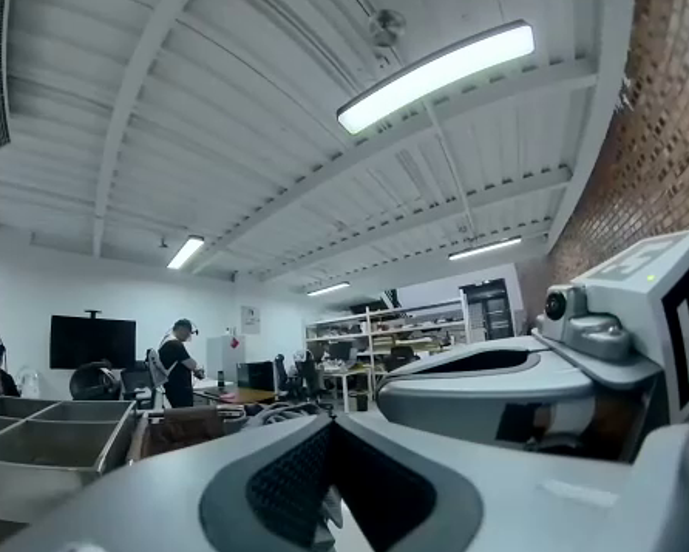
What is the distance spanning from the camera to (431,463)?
0.182 feet

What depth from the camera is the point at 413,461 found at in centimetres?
5.8

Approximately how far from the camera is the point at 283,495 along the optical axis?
0.061m

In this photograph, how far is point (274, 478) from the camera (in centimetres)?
5.8
